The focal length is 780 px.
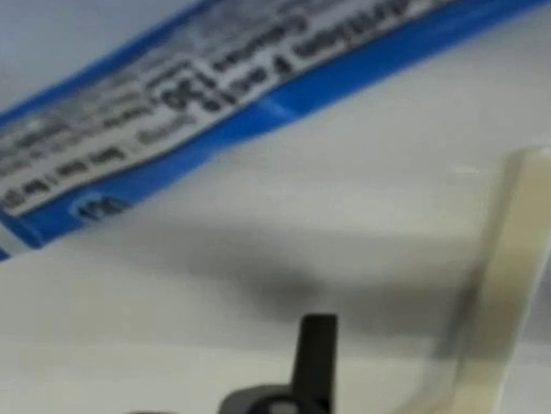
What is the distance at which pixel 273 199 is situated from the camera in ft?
0.45

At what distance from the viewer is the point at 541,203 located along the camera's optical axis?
0.14m

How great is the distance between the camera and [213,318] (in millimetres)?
171

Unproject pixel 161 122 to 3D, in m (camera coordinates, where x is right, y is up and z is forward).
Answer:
(-0.014, 0.010, 0.102)

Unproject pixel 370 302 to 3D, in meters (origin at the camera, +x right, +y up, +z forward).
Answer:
(0.020, -0.020, 0.165)

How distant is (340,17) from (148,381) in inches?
5.13

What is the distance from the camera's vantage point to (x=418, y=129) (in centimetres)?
12.4

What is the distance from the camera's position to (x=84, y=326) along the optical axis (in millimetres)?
174

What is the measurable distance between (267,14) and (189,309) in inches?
3.62

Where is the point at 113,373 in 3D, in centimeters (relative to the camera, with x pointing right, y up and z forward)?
(-3.9, -4.1, 19.3)

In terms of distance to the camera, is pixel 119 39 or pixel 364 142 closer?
pixel 119 39

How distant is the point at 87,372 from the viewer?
0.632 ft

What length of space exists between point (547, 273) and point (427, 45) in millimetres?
79

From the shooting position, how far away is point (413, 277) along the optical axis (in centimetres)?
15.8

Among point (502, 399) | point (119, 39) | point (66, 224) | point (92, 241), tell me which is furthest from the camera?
point (502, 399)

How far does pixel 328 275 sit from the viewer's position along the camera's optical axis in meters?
0.16

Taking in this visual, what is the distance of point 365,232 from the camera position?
0.15m

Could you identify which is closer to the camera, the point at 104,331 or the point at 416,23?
the point at 416,23

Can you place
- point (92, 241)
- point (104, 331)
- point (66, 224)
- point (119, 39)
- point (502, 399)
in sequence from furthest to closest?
point (502, 399) → point (104, 331) → point (92, 241) → point (66, 224) → point (119, 39)

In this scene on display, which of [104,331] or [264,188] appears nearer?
[264,188]

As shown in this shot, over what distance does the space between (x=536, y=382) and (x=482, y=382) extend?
1.5cm

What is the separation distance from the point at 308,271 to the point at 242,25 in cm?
7.5

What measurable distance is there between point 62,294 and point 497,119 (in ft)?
0.31
